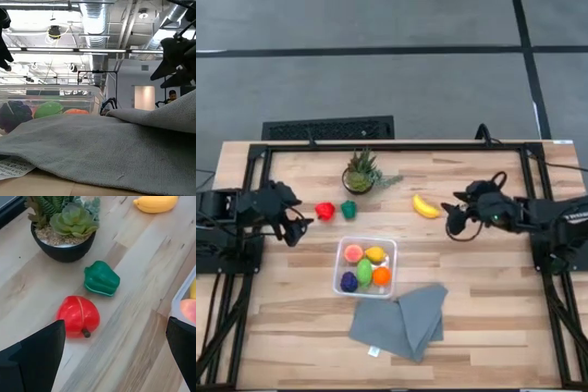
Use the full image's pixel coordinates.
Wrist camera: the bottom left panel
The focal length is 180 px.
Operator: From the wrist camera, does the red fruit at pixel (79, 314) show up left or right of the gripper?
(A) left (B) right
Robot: (A) left
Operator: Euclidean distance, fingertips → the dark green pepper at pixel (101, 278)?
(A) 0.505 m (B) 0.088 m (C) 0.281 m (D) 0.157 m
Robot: (D) 0.157 m
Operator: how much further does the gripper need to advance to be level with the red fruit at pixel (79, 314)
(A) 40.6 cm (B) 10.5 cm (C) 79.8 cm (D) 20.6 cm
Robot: (B) 10.5 cm
